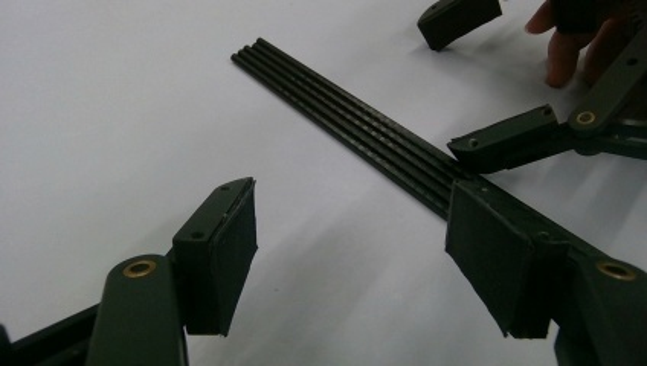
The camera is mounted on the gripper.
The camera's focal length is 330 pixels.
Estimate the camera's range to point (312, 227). around 135 millimeters
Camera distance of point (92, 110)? around 155 millimeters
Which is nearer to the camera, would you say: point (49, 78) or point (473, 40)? point (49, 78)
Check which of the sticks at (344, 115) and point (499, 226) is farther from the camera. the sticks at (344, 115)
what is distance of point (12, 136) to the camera around 144 millimeters
